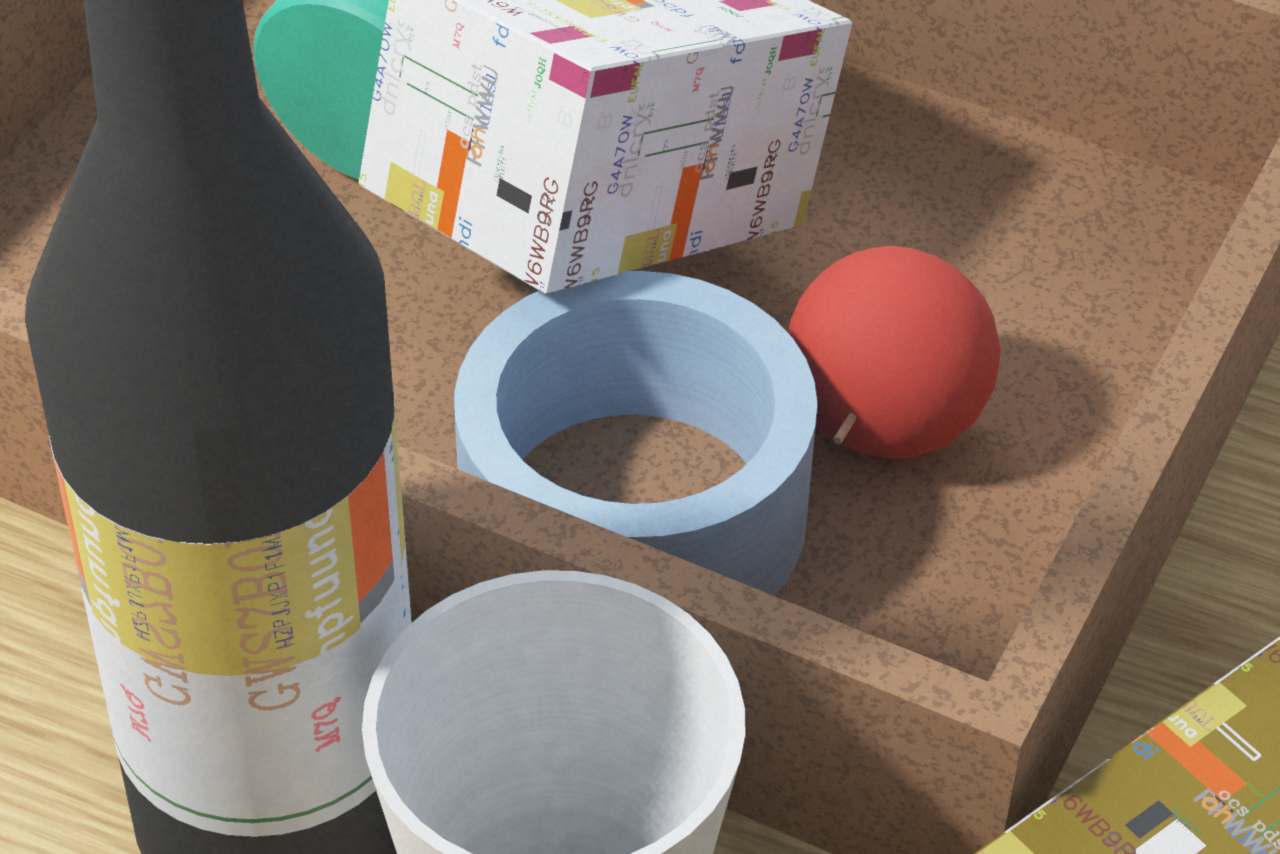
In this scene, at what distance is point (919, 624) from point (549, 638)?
14.5cm

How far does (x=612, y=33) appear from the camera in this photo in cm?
76.3

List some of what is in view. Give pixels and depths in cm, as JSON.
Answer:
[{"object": "box", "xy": [601, 126], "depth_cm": 74.9}]

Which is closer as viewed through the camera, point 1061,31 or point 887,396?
point 887,396

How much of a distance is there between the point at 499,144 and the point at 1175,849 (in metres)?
0.27

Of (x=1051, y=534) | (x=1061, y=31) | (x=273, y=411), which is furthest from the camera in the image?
(x=1061, y=31)

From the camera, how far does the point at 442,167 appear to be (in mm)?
781

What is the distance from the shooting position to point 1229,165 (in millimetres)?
879

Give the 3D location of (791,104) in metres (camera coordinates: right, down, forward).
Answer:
(0.044, -0.094, 0.812)

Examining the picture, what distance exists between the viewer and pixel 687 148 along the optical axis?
0.78m

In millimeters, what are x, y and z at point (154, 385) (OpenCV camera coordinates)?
(-98, -8, 559)

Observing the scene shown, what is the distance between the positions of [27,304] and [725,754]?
182 mm

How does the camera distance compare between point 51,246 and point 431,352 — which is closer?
point 51,246

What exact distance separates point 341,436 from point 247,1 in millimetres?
392

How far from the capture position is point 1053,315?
846 mm

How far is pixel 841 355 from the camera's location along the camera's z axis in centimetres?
76.8

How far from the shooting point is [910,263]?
77.5cm

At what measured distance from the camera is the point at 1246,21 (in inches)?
33.00
